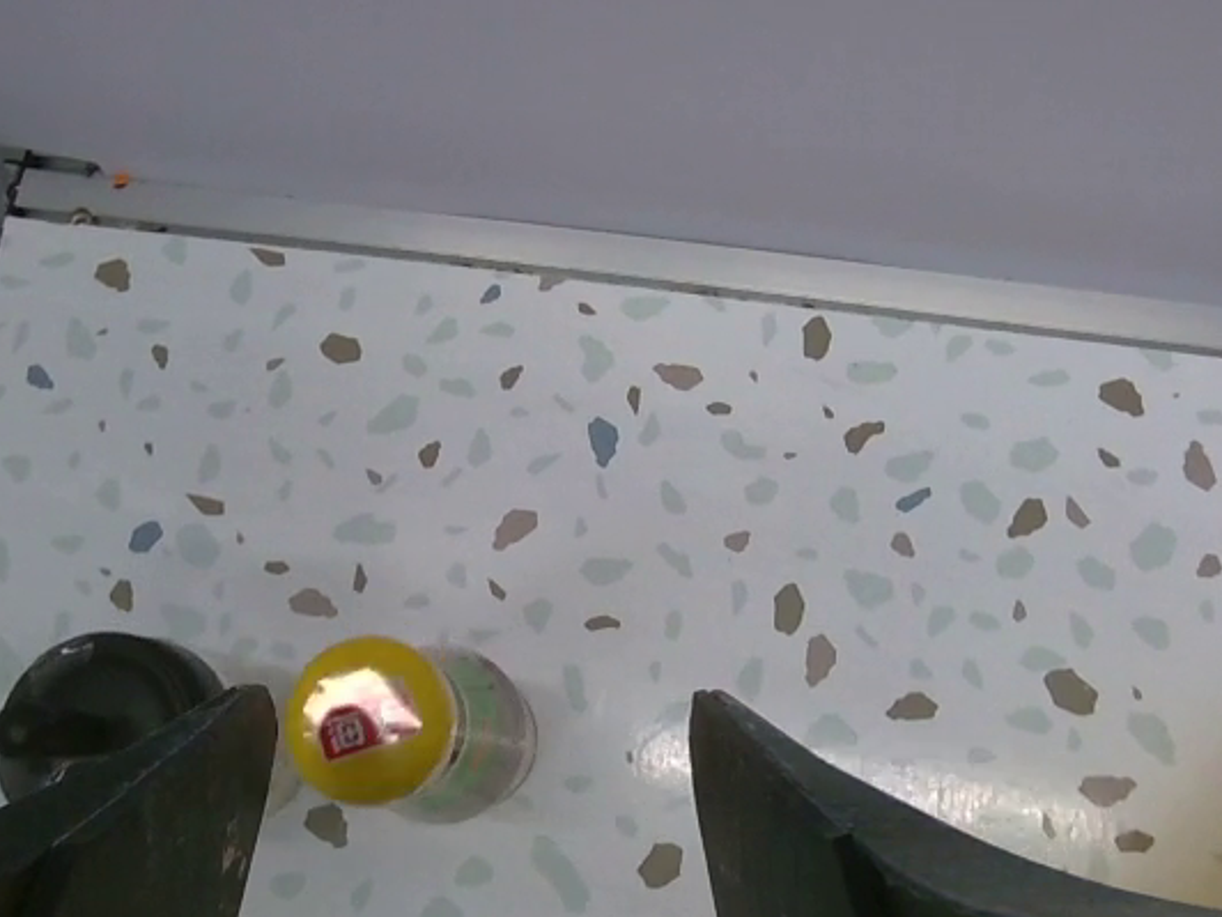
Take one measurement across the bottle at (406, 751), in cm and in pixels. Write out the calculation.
Actual span ≈ 3.2 cm
Opposite edges: (398, 810), (421, 649)
Span in the image = √((421 - 398)² + (810 - 649)²) = 163 px
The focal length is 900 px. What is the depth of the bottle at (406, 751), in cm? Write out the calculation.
Distance from the camera = focal length × actual span / span in the image = 900 × 3.2 / 163 = 17.7 cm
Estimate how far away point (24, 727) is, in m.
0.250
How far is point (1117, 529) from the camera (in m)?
0.360
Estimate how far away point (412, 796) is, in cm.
17.7
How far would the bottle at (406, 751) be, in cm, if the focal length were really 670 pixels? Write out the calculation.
Distance from the camera = focal length × actual span / span in the image = 670 × 3.2 / 163 = 13.2 cm
